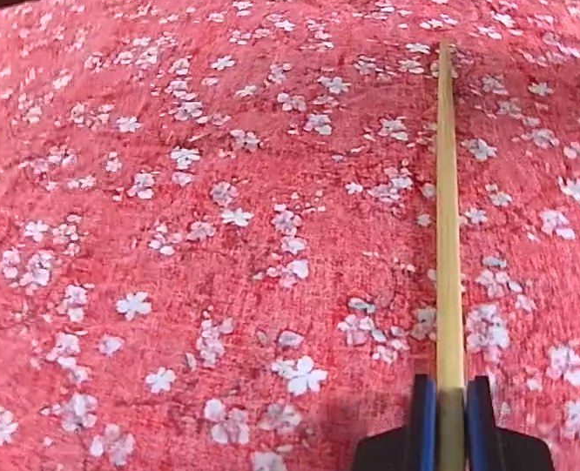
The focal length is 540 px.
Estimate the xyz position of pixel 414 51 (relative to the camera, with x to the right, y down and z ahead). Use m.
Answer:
(0.053, -0.085, 0.232)

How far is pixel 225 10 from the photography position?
279mm

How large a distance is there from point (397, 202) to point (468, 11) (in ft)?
0.50

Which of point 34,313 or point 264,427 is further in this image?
point 34,313

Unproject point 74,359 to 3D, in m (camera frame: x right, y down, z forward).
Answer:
(-0.064, 0.034, 0.144)

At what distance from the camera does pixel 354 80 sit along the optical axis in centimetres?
21.9

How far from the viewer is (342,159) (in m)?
0.19

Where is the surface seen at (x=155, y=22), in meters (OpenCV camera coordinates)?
(-0.082, -0.118, 0.281)

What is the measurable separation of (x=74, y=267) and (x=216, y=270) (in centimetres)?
5.1

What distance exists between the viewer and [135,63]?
251 mm

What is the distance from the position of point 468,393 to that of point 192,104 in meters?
0.16

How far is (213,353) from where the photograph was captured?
0.459ft

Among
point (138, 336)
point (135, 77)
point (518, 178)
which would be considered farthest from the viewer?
point (135, 77)

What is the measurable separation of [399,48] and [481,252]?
125 millimetres

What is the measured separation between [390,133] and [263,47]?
8.9cm

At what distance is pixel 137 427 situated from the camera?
0.421 ft

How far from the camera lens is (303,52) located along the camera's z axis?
23.8cm

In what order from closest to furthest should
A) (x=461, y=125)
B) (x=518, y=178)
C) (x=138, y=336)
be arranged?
(x=138, y=336) → (x=518, y=178) → (x=461, y=125)

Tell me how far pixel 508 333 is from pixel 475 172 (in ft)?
0.21

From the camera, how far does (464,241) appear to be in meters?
0.16

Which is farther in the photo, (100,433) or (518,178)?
(518,178)

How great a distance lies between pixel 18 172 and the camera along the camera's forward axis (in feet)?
0.68

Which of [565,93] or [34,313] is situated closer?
[34,313]
